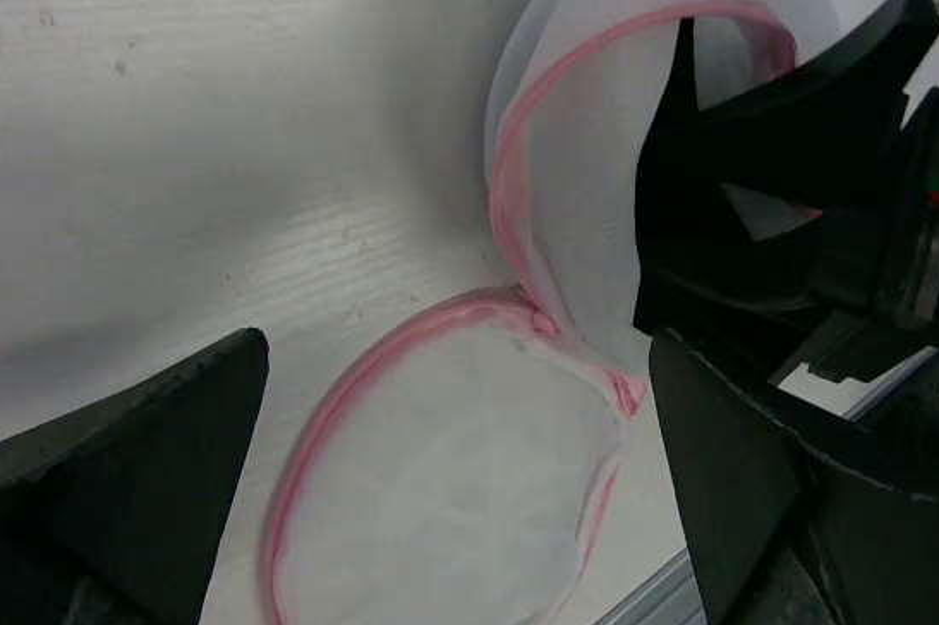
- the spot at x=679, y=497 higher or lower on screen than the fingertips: lower
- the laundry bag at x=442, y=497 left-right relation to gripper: left
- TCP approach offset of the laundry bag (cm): 1.1
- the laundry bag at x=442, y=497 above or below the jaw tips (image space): below
